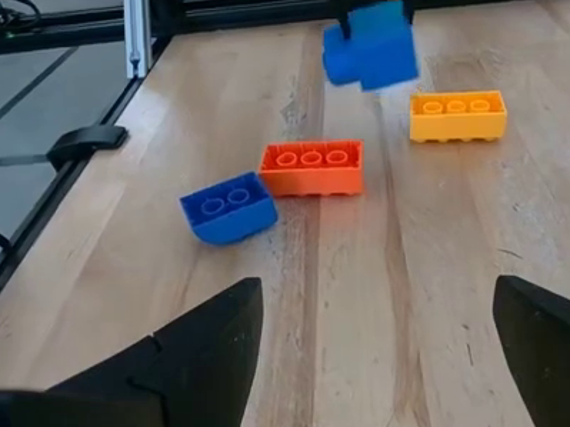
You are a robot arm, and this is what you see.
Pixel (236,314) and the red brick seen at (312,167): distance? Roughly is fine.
~210 millimetres
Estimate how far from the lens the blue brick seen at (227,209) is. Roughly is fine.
Around 277 millimetres.
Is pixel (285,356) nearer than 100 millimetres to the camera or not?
No
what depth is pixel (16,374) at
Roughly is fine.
Its depth is about 236 millimetres.
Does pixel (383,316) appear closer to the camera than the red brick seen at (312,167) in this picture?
Yes
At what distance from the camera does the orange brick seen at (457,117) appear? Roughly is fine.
I'd estimate 307 millimetres.
